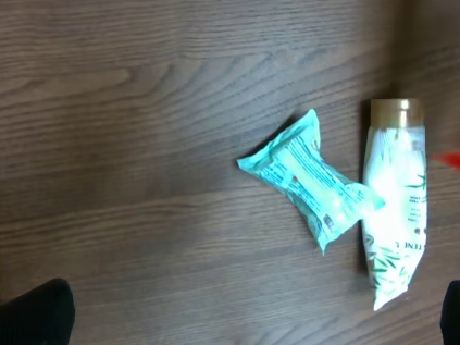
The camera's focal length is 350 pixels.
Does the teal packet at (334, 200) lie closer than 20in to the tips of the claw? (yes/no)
yes

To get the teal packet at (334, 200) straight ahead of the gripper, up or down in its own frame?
down

